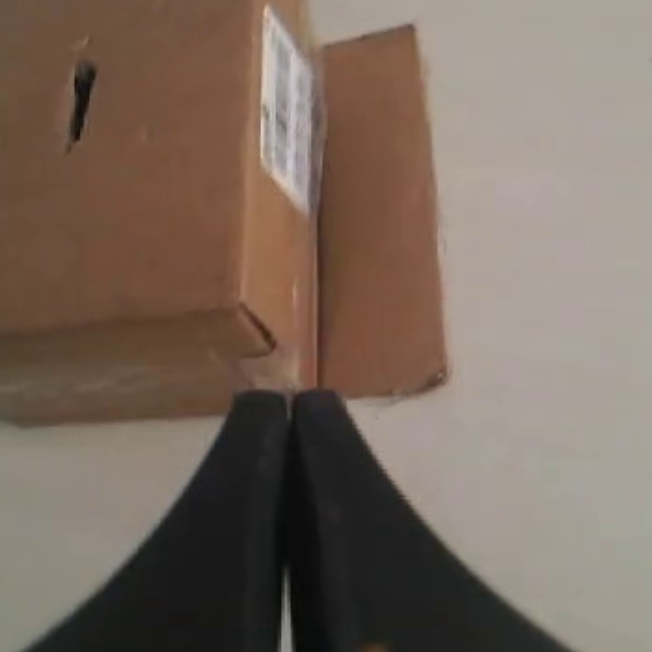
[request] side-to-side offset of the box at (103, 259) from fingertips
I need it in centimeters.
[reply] The lateral shift required before the jaws line up with the box at (103, 259) is 5.7 centimeters to the left.
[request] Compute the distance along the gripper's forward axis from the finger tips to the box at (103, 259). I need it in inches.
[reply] Along where the gripper points, the separation between its tips and the box at (103, 259) is 7.0 inches.
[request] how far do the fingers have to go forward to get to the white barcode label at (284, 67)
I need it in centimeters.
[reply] The axial distance from the jaws to the white barcode label at (284, 67) is 26.4 centimeters.
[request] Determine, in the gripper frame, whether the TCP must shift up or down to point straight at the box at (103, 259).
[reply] To aim directly at the box at (103, 259), the end effector must shift, in its own frame, down.
